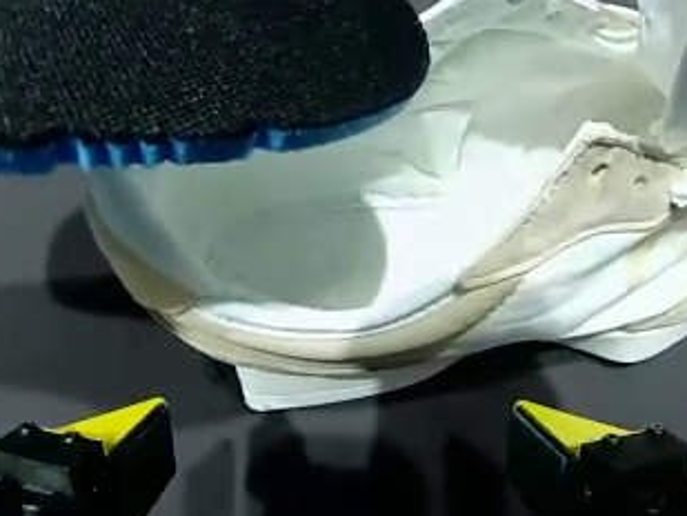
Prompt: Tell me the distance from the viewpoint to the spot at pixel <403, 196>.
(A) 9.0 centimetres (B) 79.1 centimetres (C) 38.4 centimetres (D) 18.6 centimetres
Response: (D) 18.6 centimetres

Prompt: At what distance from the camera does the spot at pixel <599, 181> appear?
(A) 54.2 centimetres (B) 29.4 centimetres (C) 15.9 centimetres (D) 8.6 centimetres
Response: (D) 8.6 centimetres

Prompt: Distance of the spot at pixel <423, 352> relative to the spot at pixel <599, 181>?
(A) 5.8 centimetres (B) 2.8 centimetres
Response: (A) 5.8 centimetres

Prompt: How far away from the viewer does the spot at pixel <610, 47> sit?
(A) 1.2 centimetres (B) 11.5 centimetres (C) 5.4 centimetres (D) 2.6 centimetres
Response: (B) 11.5 centimetres

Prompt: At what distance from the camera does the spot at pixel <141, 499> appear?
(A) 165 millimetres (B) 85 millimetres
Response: (B) 85 millimetres

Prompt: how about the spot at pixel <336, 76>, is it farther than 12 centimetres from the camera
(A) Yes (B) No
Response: (B) No

